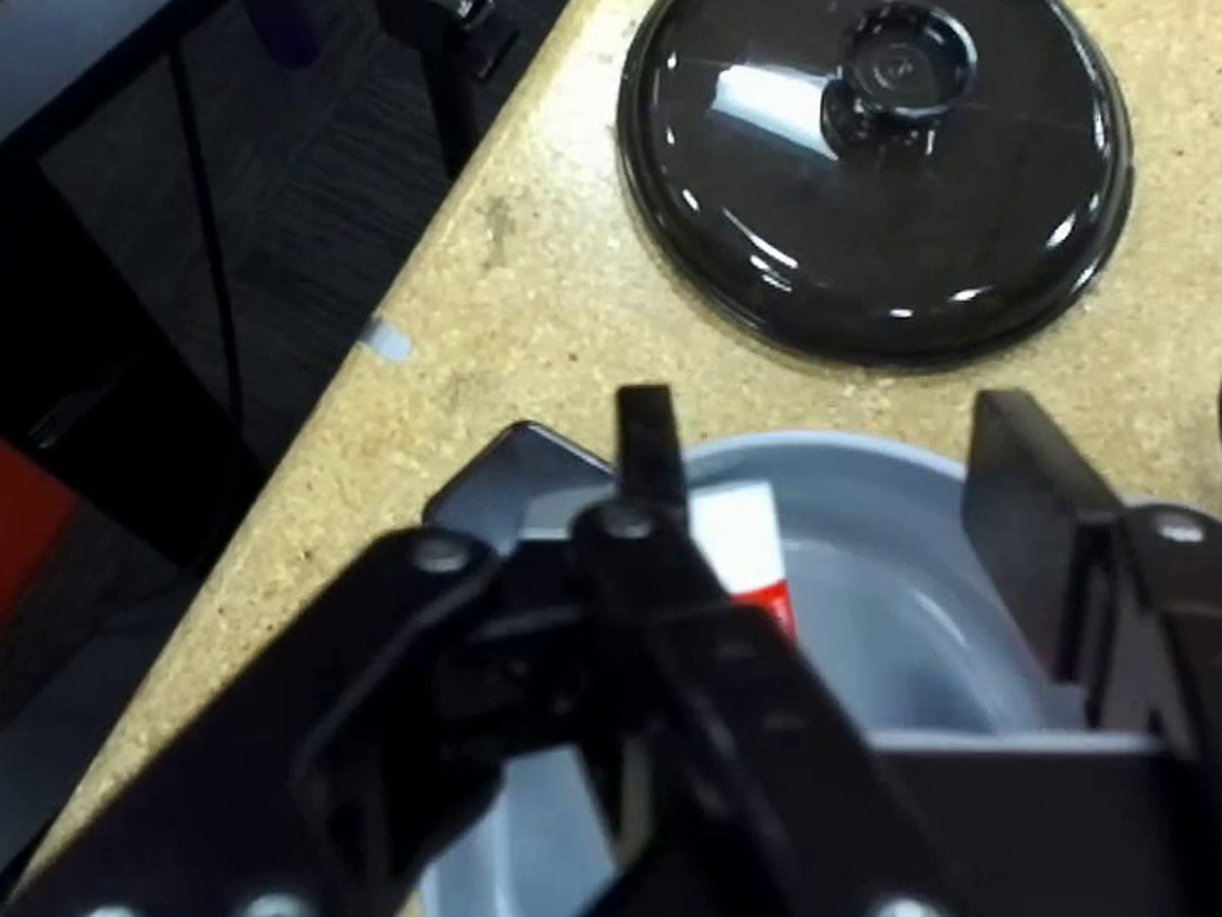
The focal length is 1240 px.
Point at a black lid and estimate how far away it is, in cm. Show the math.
Position in the image: (878, 157)
Endpoints: (616, 141), (1131, 141)
Apparent span = 1131 - 616 = 515 px
Actual span ≈ 12.2 cm
Distance from the camera = focal length * actual span / apparent span = 1240 * 12.2 / 515 = 29.4 cm
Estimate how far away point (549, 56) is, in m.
0.305
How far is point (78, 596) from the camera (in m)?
0.974
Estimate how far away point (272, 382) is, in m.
1.051
